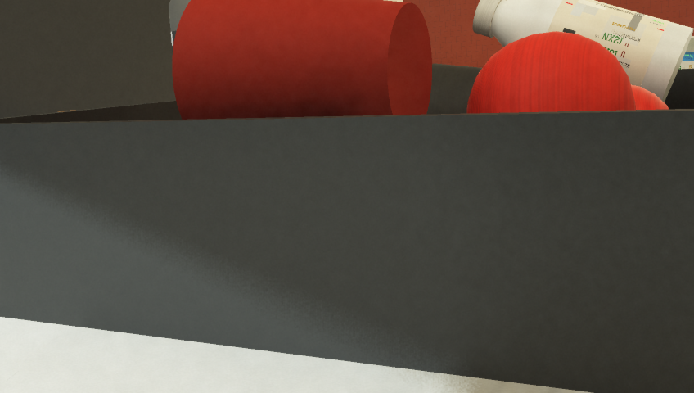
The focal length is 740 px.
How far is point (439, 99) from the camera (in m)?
0.496
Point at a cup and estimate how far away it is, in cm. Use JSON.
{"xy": [301, 59], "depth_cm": 30.2}
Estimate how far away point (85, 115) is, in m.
0.360
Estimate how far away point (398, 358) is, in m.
0.222
